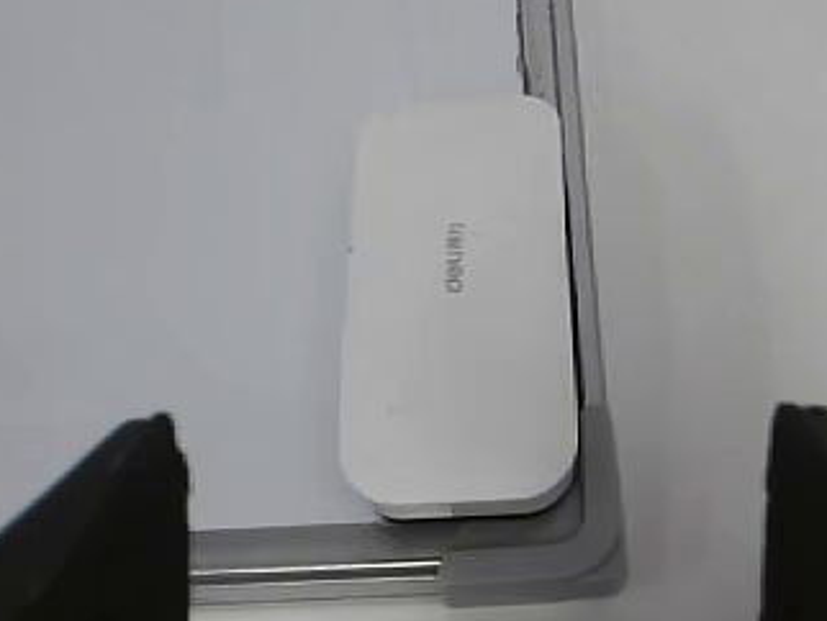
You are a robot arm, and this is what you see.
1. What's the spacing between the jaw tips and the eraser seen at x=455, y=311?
Around 23.0 centimetres to the eraser seen at x=455, y=311.
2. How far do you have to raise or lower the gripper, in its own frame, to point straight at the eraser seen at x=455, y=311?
You'd move 9.2 centimetres down.
